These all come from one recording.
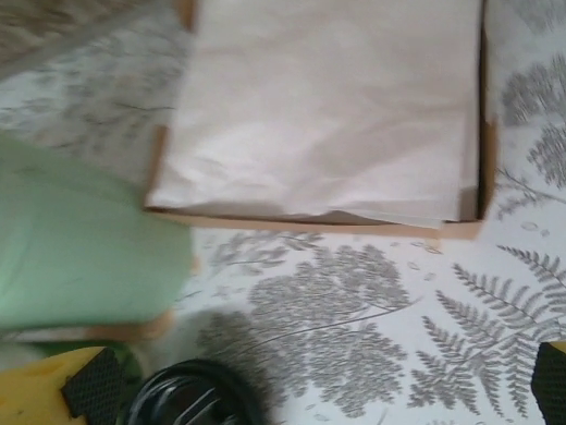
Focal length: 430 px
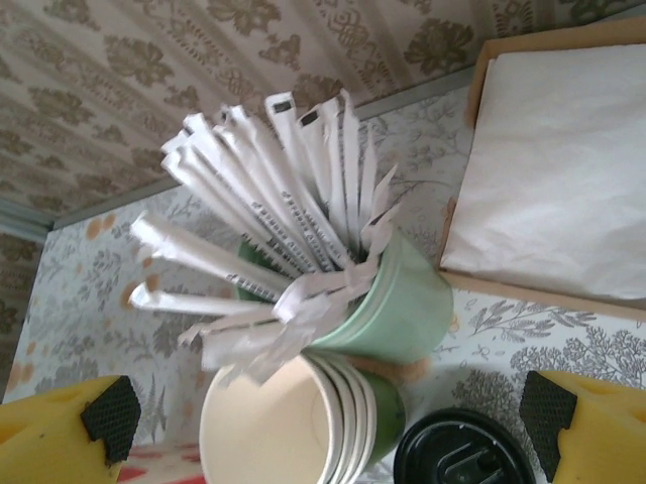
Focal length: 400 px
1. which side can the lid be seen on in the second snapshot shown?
right
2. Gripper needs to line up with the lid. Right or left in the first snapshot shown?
left
